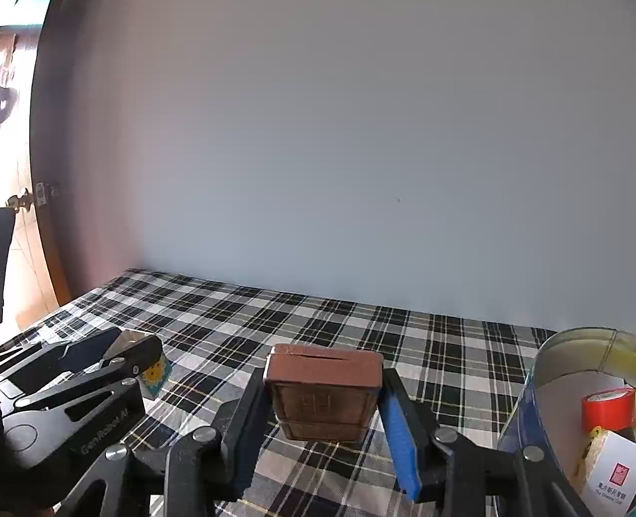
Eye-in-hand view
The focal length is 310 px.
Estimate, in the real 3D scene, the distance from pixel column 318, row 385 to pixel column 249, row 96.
approximately 396mm

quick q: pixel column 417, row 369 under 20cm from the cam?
no

